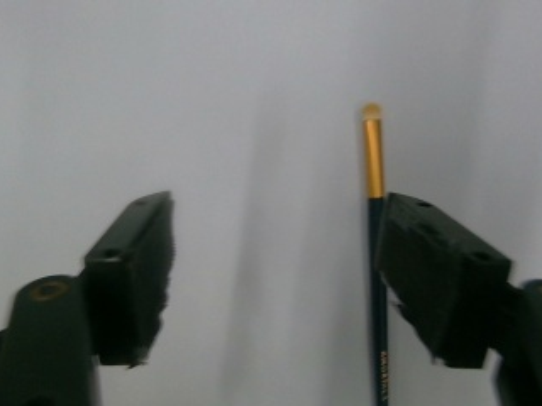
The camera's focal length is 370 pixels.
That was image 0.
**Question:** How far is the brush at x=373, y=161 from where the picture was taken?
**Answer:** 6.8 in.

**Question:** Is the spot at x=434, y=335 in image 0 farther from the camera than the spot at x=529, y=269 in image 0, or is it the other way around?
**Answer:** The spot at x=529, y=269 in image 0.

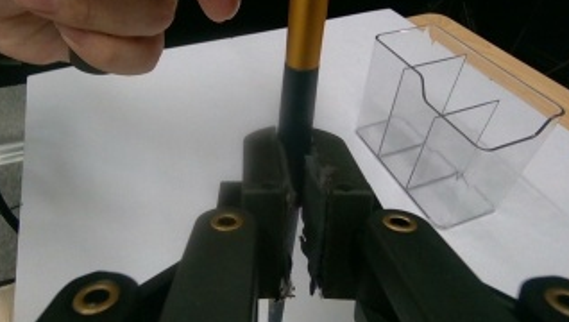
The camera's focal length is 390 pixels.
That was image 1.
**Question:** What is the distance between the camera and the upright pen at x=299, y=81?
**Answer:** 3.4 in.

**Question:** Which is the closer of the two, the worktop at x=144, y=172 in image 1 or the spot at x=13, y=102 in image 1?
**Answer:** The worktop at x=144, y=172 in image 1.

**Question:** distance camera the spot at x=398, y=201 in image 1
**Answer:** 13.0 in.

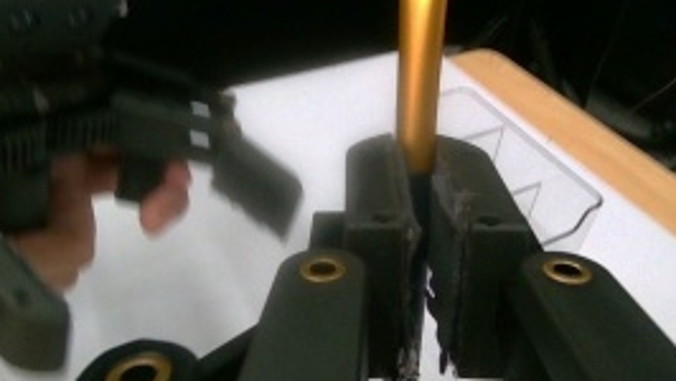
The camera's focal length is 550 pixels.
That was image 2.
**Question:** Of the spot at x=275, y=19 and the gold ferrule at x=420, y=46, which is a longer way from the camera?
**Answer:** The spot at x=275, y=19.

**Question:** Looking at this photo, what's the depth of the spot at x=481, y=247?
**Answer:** 3.0 in.

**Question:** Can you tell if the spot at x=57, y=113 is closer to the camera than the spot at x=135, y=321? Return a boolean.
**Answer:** True

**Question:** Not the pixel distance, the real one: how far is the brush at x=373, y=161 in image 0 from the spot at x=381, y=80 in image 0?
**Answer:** 1.5 in.

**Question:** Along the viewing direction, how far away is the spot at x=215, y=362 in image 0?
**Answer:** 6.8 in.

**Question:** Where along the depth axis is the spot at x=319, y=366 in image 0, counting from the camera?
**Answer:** 6.9 in.

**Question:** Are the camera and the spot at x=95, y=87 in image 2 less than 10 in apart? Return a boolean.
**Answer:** True

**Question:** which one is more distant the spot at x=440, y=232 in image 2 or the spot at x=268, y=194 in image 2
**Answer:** The spot at x=268, y=194 in image 2.

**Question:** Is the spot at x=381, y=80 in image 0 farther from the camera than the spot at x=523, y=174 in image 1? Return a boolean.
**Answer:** False

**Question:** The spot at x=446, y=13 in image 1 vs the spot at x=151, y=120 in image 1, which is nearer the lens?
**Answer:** The spot at x=151, y=120 in image 1.

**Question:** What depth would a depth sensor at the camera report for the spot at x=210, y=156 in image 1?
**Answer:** 14.0 in.

